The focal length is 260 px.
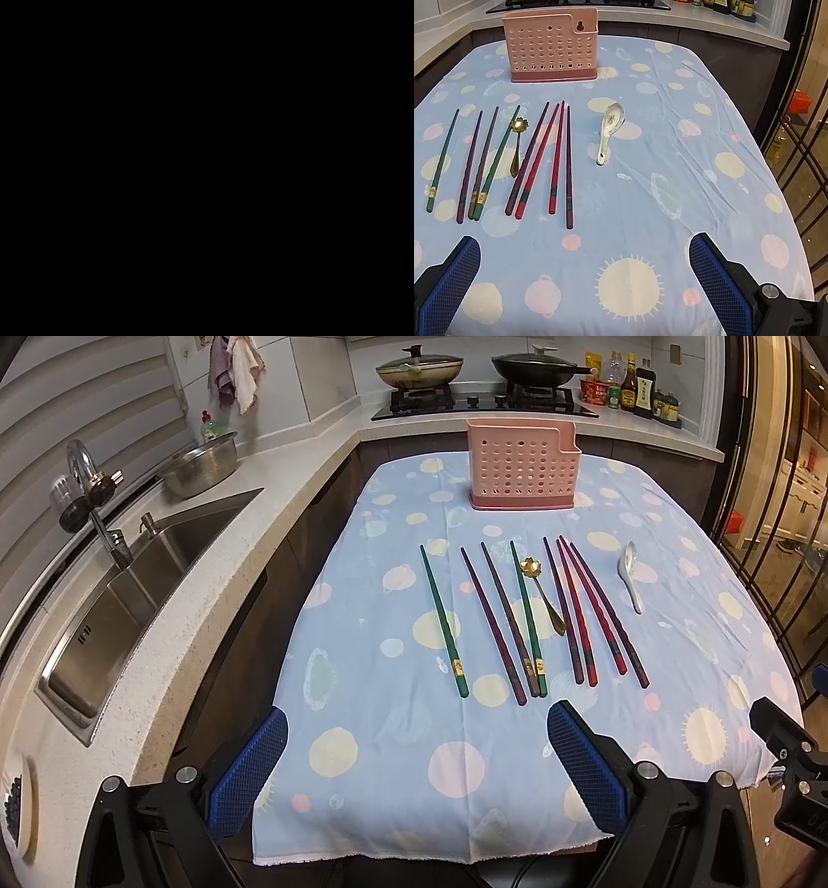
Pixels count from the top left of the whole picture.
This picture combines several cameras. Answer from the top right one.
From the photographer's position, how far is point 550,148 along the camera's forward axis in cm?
36.5

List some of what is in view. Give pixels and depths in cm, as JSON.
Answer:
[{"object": "chopsticks", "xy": [497, 161], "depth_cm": 33.4}, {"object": "pink holder", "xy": [550, 53], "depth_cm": 46.7}]

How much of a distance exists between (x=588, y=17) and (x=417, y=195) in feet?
1.503

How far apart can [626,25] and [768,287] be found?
0.959m

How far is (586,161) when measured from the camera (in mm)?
353

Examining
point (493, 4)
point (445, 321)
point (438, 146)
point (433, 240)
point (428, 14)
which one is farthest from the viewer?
point (493, 4)

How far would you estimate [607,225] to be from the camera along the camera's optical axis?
28.6 cm

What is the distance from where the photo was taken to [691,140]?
1.336 ft

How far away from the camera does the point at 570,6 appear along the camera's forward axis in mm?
855

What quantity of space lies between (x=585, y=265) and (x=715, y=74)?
1012 mm

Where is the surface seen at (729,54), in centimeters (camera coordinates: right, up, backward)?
(46.5, 46.5, -93.8)

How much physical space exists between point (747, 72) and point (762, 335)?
3.865 ft

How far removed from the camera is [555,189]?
0.310 meters

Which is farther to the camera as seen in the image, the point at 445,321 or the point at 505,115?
the point at 505,115

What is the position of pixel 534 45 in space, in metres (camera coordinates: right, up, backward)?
(-0.165, 0.242, -0.446)

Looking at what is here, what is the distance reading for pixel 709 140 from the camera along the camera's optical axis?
1.352 ft

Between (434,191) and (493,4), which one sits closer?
(434,191)

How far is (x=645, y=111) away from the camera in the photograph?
1.477 ft
